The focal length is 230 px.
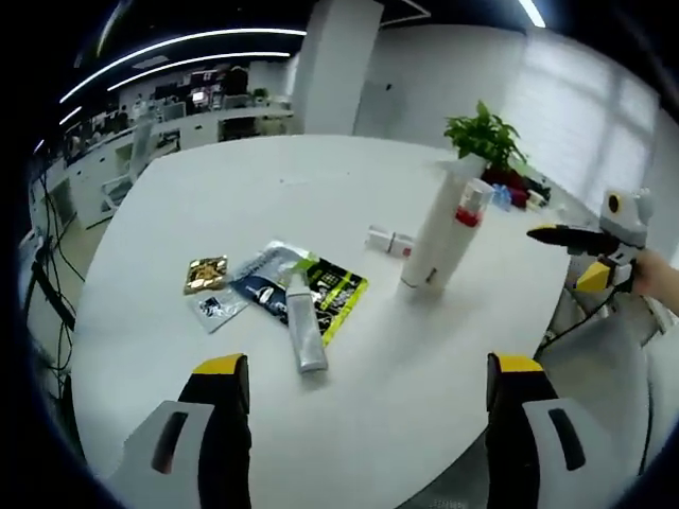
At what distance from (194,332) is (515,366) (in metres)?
0.284

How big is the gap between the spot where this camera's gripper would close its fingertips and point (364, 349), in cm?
11.4

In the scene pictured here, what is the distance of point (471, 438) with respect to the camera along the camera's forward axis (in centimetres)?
15.9

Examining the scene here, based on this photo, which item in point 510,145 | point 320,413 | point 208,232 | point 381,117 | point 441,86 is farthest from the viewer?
point 381,117

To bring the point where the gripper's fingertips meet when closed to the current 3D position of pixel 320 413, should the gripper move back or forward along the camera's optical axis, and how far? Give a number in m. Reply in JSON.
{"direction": "forward", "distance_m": 0.044}

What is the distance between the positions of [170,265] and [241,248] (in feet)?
0.404

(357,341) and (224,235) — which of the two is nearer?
(357,341)

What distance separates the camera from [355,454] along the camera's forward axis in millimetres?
142

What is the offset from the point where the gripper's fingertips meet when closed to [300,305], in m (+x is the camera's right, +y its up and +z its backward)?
(-0.059, 0.006, -0.092)

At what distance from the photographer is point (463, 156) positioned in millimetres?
817

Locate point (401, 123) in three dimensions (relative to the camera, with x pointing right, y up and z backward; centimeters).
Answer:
(53.1, 184.3, -257.5)

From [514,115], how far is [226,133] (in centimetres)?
353.0

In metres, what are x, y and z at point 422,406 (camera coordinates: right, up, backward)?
(0.062, -0.147, -0.187)

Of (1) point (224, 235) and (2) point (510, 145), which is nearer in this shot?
(1) point (224, 235)

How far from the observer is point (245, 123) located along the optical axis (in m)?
2.428

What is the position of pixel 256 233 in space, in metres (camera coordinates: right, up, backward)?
(-0.172, 0.045, -0.336)

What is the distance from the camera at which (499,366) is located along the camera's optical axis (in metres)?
0.082

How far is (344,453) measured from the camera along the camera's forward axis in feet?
0.464

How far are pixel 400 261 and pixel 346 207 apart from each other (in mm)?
175

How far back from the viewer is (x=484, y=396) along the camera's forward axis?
19.8 centimetres

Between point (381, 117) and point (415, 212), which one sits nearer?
point (415, 212)

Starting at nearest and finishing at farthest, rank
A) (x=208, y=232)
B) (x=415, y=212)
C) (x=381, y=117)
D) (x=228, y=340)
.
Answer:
1. (x=228, y=340)
2. (x=208, y=232)
3. (x=415, y=212)
4. (x=381, y=117)

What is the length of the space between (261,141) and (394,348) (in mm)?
919

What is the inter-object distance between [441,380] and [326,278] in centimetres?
19.0

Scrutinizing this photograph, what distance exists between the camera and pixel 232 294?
241 mm

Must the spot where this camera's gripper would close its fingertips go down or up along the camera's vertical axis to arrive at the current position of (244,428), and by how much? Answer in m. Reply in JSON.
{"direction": "down", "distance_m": 0.019}

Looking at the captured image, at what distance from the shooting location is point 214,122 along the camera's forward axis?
4.709 ft
